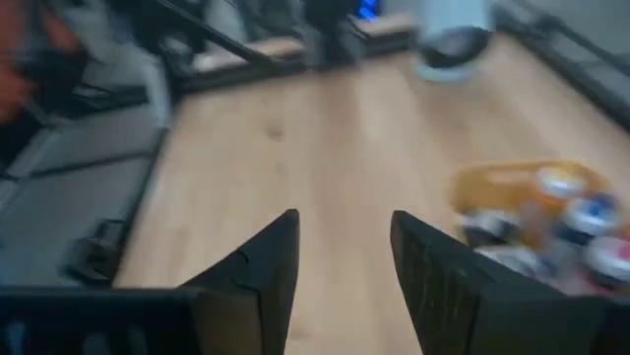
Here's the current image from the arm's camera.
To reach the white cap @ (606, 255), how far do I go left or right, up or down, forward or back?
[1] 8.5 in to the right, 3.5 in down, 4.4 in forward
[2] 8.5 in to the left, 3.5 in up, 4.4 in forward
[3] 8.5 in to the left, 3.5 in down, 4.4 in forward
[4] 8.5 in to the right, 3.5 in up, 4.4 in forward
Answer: 1
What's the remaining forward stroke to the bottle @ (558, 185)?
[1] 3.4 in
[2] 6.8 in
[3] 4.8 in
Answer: 2
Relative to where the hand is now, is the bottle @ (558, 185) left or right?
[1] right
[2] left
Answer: 1
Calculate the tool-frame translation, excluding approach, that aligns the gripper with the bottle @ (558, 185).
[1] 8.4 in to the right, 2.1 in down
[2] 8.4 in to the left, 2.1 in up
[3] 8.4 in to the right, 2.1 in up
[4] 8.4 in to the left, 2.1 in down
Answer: 1
